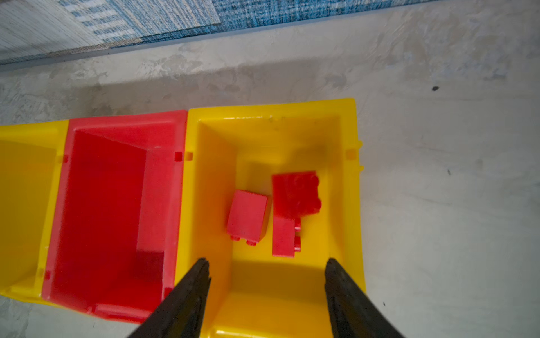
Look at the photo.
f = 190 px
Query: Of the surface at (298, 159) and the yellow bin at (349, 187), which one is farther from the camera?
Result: The surface at (298, 159), I'd say.
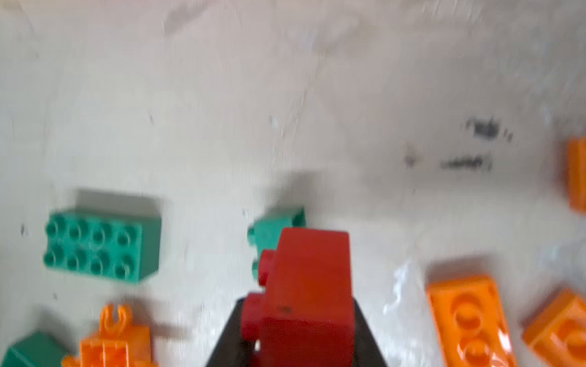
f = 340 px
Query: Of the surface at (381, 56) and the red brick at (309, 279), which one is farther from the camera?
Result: The surface at (381, 56), I'd say.
